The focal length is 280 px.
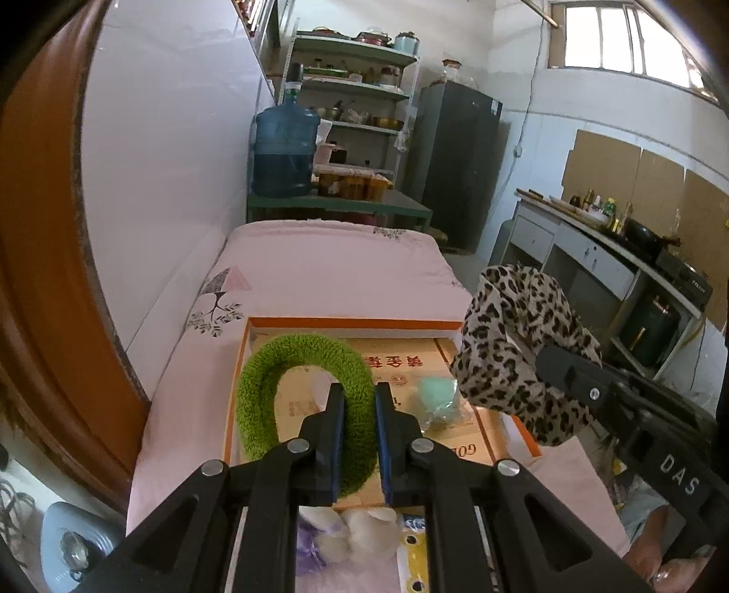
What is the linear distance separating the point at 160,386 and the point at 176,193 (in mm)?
262

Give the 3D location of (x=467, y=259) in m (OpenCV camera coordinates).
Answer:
(0.955, -0.528, 2.352)

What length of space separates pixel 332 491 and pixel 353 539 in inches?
4.97

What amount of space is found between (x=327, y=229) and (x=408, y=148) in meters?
1.865

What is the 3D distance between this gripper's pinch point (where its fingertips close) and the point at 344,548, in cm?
12.3

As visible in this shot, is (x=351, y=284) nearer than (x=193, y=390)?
No

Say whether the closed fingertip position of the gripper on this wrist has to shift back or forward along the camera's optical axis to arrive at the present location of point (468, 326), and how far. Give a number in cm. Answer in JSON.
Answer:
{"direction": "forward", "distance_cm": 2.0}

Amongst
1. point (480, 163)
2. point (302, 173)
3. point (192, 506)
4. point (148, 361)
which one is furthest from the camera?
point (480, 163)

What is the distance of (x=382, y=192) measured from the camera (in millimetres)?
1147

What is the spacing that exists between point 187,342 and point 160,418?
0.121m

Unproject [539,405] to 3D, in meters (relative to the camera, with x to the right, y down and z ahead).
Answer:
(0.092, 0.045, 0.118)

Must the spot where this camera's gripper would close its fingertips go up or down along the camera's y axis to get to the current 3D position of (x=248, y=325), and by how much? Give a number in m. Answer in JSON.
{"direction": "up", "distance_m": 0.027}

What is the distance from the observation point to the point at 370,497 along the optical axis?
207 millimetres

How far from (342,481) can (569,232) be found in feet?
4.753

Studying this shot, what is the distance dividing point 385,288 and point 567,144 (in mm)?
2043

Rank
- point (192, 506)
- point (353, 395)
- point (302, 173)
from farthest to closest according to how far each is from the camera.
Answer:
1. point (302, 173)
2. point (353, 395)
3. point (192, 506)

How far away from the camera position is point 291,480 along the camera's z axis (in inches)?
2.64

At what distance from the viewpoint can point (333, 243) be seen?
632 millimetres

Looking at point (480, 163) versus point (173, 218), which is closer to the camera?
point (173, 218)

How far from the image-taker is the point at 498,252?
169.2 centimetres

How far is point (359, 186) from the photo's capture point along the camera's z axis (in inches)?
43.43

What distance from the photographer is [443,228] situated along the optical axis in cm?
227.8

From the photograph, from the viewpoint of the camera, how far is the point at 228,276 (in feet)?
1.528

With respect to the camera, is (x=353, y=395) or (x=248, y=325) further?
(x=248, y=325)

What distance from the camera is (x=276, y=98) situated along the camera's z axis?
1503 millimetres

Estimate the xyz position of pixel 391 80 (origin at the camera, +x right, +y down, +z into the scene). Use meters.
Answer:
(0.258, -2.030, 1.741)

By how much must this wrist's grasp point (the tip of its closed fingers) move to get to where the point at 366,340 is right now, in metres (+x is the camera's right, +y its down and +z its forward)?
(0.007, -0.006, 0.245)
